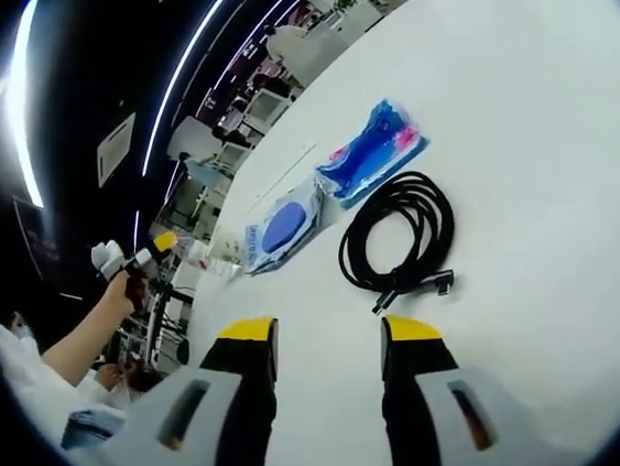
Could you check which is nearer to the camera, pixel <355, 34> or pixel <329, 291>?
pixel <329, 291>
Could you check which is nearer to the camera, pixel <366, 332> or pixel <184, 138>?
pixel <366, 332>
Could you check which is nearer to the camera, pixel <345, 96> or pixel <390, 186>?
pixel <390, 186>
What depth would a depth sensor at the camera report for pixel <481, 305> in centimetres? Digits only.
11
